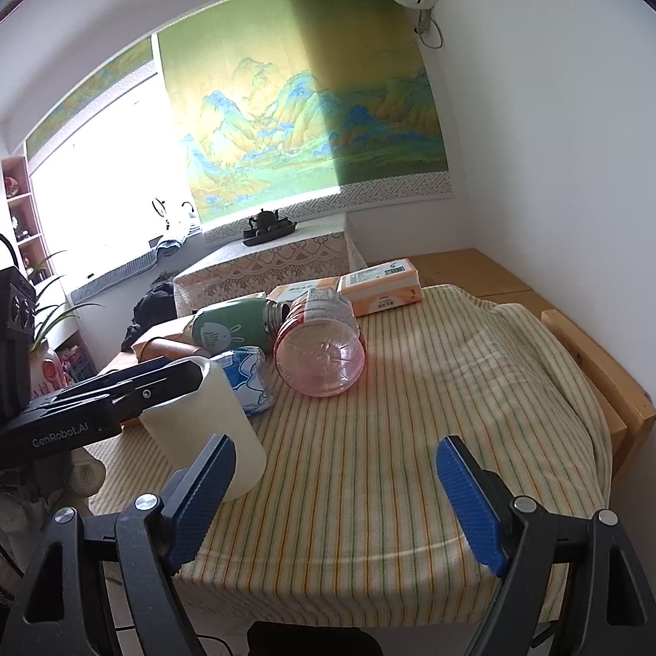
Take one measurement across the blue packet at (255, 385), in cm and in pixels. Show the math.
Physical size ≈ 6.2 cm
Endpoints: (233, 349), (269, 407)
Size in pixels = sqrt((269 - 233)^2 + (407 - 349)^2) = 68 px
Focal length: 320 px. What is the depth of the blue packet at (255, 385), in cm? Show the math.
Depth = focal length * physical size / size in pixels = 320 * 6.2 / 68 = 29.2 cm
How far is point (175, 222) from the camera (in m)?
2.309
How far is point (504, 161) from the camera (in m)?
0.998
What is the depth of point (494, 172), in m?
1.123
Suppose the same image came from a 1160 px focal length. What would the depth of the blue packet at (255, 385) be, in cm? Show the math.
Depth = focal length * physical size / size in pixels = 1160 * 6.2 / 68 = 105.8 cm
